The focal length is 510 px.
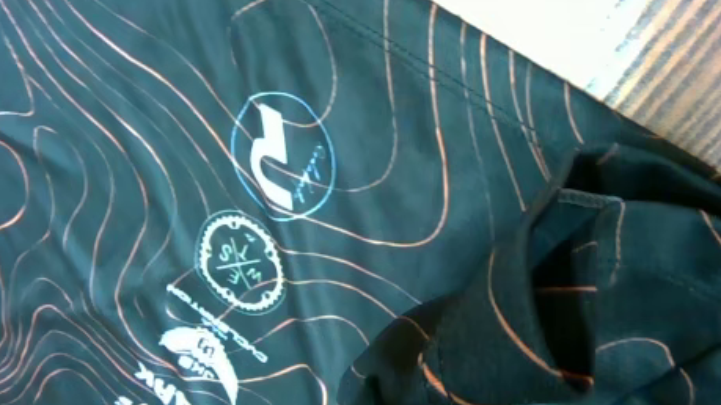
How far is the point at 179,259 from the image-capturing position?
0.731 feet

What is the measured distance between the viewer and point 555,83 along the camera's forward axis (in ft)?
0.454

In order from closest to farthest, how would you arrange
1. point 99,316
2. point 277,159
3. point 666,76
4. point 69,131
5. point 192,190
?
point 666,76 < point 277,159 < point 192,190 < point 69,131 < point 99,316

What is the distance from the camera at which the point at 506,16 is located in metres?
0.139

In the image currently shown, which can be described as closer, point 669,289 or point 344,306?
point 669,289

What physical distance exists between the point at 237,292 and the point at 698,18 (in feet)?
0.598

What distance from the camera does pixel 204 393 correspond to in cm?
24.2

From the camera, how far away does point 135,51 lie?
0.657ft

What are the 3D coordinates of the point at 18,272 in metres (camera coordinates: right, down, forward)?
(-0.183, 0.038, 0.281)

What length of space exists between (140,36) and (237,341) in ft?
0.421

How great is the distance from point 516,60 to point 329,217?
8.2cm

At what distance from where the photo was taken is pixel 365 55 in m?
0.160

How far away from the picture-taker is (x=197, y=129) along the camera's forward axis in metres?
0.198

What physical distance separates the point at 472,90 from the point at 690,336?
0.093m

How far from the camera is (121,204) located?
22.9 centimetres

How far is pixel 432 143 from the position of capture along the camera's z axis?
0.159m

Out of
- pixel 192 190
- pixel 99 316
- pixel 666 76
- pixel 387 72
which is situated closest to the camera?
pixel 666 76

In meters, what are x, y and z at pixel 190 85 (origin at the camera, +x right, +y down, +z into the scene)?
(-0.062, -0.043, 0.193)

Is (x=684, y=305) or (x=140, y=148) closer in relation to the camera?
(x=684, y=305)

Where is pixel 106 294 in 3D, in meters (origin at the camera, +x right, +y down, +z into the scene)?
(-0.123, 0.045, 0.252)

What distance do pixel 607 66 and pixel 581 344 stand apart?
8.1 centimetres

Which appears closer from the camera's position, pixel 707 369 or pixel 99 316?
pixel 707 369

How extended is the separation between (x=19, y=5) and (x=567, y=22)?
0.712 feet
